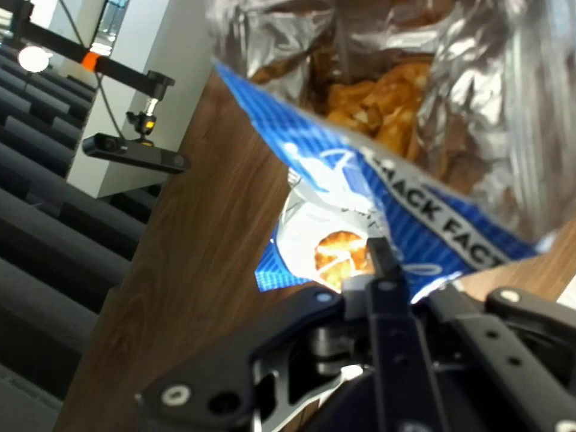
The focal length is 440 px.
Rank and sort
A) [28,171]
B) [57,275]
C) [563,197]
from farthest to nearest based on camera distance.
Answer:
[28,171] → [57,275] → [563,197]

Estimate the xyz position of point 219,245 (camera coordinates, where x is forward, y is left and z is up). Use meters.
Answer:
(0.898, 0.138, -0.060)

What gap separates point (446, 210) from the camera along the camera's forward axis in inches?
4.56

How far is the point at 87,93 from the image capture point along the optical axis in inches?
199.64

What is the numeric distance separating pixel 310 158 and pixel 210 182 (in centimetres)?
75.7

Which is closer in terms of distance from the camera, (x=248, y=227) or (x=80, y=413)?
(x=248, y=227)

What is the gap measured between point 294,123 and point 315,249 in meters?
0.056

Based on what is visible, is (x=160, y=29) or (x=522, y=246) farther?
(x=160, y=29)

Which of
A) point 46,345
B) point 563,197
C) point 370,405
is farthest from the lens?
point 46,345

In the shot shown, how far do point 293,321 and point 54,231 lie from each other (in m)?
3.556

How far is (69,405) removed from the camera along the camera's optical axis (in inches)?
43.85

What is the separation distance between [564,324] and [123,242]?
12.682 feet

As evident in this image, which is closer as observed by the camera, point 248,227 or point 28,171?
point 248,227

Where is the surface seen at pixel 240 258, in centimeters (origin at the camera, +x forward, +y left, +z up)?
(89.2, 9.5, -8.5)

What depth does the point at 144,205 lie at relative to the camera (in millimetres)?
4315

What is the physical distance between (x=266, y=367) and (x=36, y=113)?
5.402 meters

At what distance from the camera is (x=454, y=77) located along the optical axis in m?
0.120

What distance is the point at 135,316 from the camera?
0.996 meters

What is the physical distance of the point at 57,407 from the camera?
214.7 centimetres

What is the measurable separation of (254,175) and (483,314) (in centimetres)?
75.5

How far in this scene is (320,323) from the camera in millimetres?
113

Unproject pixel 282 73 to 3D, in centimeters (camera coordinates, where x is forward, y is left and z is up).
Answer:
(13.3, 0.1, 4.3)

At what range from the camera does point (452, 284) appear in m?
0.127
